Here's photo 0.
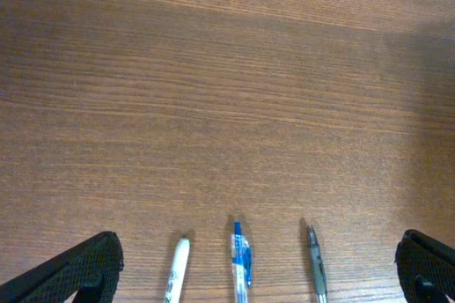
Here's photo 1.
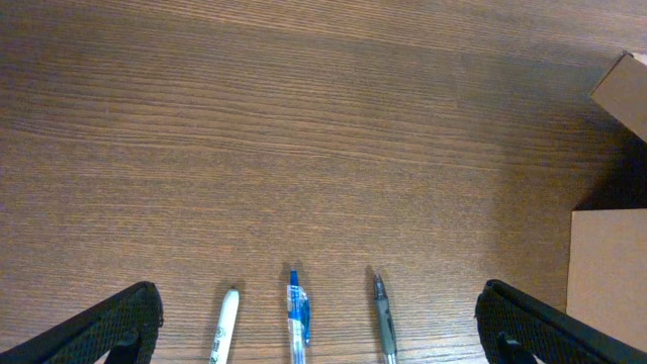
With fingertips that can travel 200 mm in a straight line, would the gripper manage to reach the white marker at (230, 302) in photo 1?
Yes.
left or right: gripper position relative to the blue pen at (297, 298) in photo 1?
right
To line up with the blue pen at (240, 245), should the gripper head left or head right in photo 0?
left
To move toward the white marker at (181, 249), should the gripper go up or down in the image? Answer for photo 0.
down
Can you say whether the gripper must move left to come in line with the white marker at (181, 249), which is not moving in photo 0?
Yes.
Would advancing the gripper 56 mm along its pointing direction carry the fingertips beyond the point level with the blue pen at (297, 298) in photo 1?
No.
